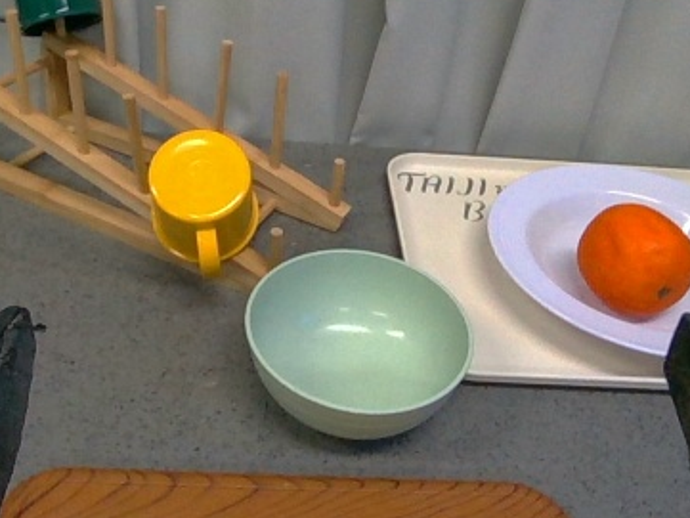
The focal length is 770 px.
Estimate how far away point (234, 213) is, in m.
0.498
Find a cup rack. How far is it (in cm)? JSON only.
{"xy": [41, 127], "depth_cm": 59.1}
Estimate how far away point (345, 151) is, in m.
0.744
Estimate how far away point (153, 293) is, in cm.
55.9
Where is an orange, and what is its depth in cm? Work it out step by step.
Pixel: (637, 260)
Edge pixels: (594, 217), (678, 301)
Span in the image = √((678 - 594)² + (301 - 217)²) = 119 px
Real span ≈ 8.0 cm
Depth = focal length × real span / span in the image = 770 × 8.0 / 119 = 51.8 cm
